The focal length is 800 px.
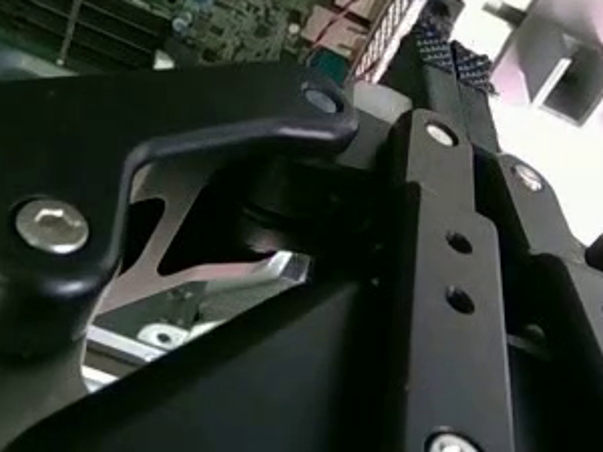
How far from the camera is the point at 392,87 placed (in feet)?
0.495

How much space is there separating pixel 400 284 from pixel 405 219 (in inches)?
0.45

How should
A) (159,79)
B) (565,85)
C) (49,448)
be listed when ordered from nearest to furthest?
(49,448) < (159,79) < (565,85)

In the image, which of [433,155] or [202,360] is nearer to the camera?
[202,360]

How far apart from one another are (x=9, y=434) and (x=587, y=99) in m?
0.329

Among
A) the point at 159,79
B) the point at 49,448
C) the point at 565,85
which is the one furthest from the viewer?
the point at 565,85

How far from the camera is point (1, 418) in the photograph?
71 mm

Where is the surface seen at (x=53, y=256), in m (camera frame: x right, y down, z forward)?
(-0.021, 0.002, 0.072)

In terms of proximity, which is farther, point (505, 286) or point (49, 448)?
point (505, 286)

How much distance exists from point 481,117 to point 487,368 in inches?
2.82

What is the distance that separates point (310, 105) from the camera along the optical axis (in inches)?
4.33

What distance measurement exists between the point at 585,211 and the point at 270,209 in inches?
14.32

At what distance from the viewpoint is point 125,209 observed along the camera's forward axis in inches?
3.21

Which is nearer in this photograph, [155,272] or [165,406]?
[165,406]

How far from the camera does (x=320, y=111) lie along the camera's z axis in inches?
4.34

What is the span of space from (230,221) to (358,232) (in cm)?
1.8

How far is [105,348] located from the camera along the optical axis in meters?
0.286

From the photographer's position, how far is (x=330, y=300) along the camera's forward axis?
0.087 meters

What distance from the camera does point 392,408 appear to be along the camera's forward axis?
68mm

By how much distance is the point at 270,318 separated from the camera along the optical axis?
0.269 ft

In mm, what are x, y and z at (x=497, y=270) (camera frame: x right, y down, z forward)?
(23, 5, 92)

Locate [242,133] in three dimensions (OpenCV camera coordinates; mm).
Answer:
(-7, -12, 99)
